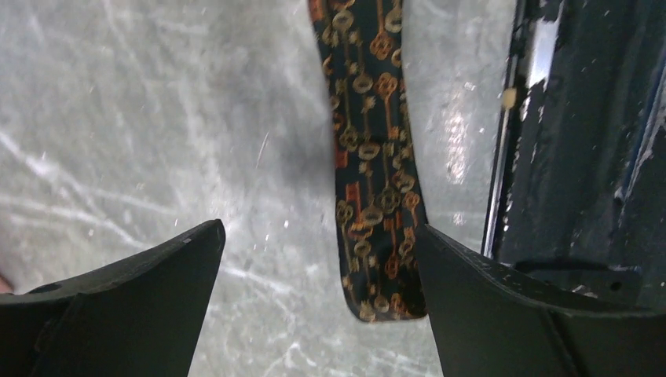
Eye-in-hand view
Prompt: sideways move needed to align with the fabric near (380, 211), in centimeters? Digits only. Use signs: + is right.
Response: +3.0

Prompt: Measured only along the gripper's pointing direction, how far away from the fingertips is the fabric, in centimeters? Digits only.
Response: 2.0

